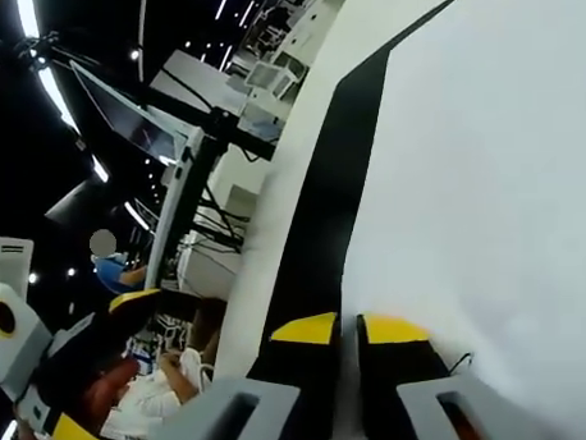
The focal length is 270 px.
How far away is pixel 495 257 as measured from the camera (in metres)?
0.069

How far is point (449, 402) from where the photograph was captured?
0.050m

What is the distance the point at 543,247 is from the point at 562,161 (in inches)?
1.17

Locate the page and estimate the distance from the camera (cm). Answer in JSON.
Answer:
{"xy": [538, 142], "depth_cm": 6.2}

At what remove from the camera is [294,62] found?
2.651 meters

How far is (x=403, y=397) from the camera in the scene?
0.053 metres

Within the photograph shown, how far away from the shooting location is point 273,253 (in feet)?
0.906

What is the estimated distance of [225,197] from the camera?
1819mm

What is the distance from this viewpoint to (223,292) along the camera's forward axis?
156.7cm

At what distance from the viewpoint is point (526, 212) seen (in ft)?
0.204

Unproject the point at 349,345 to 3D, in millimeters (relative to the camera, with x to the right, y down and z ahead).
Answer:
(25, 62, 120)

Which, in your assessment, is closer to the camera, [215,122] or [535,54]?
[535,54]

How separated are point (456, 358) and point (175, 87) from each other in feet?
15.988

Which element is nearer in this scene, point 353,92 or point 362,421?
point 362,421

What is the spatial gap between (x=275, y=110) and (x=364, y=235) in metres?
3.452

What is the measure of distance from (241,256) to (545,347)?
0.388 metres

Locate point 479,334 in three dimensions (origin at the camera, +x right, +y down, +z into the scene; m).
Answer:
(0.056, 0.038, 0.065)

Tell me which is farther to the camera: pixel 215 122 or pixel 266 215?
pixel 215 122
